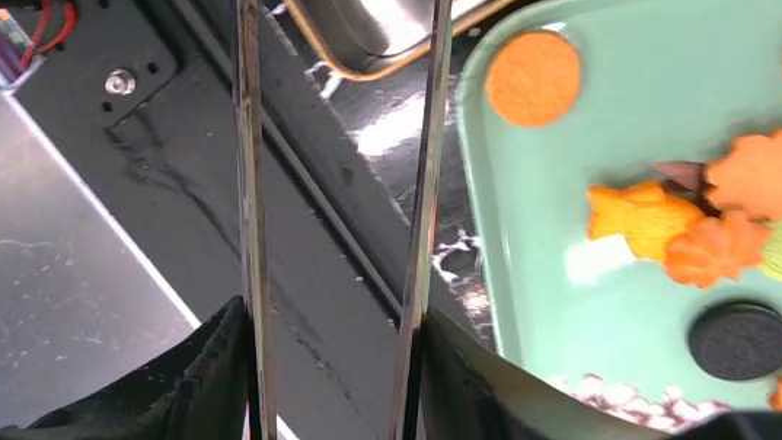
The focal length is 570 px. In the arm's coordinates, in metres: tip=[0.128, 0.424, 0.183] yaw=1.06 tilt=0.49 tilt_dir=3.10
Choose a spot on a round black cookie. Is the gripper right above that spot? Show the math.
Round black cookie: at (740, 340)
Going straight down, the gripper lands at: (414, 138)
Gap right in the picture ≈ 0.173 m
Gap up in the picture ≈ -0.091 m
Picture right, in the arm's axes = (cos(yaw), sin(yaw)) = (cos(1.06), sin(1.06)) = (0.489, 0.872)
Picture up, in the arm's axes = (-sin(yaw), cos(yaw)) = (-0.872, 0.489)
Move = gap right × picture right + gap up × picture up = 0.173 × (0.489, 0.872) + (-0.091) × (-0.872, 0.489) = (0.164, 0.106) m
Goal = tip + move = (0.128, 0.424) + (0.164, 0.106) = (0.292, 0.530) m
Length of the move = √(0.164² + 0.106²) = 0.195 m
Lined up (within 0.02 m)? 0.195 ≥ 0.02, so no
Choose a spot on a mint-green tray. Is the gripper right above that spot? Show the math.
Mint-green tray: at (682, 44)
Going straight down, the gripper lands at: (414, 138)
Gap right in the picture ≈ 0.116 m
Gap up in the picture ≈ 0.051 m
Picture right, in the arm's axes = (cos(yaw), sin(yaw)) = (cos(1.06), sin(1.06)) = (0.489, 0.872)
Picture up, in the arm's axes = (-sin(yaw), cos(yaw)) = (-0.872, 0.489)
Move = gap right × picture right + gap up × picture up = 0.116 × (0.489, 0.872) + 0.051 × (-0.872, 0.489) = (0.012, 0.126) m
Goal = tip + move = (0.128, 0.424) + (0.012, 0.126) = (0.140, 0.550) m
Length of the move = √(0.012² + 0.126²) = 0.127 m
Lined up (within 0.02 m)? 0.127 ≥ 0.02, so no
